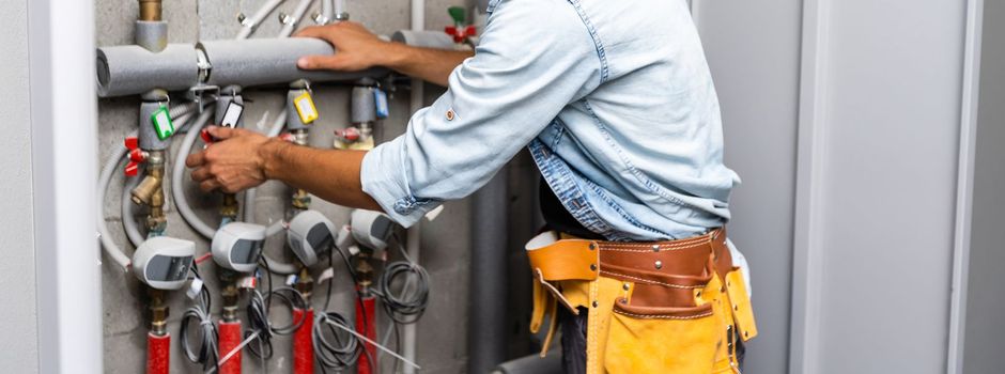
**Camera-to-gray insulated pipe at (213,65) range?**
Roughly 2.91 m from the viewpoint.

**Please give distance of the gray insulated pipe at (213,65) from point (519,41).**
About 0.62 m.

**How far is point (565,169) from where the picture was taken?**
Point (565,169) sits about 2.74 m away.

**If I drew a straight line from point (549,152) to point (769,215), how long would it be?**
About 0.72 m apart.

**What's the depth to point (549,152)?**
Close to 2.75 m.

**Compared with point (769,215), is point (519,41) farther from the camera? (yes/no)**
No

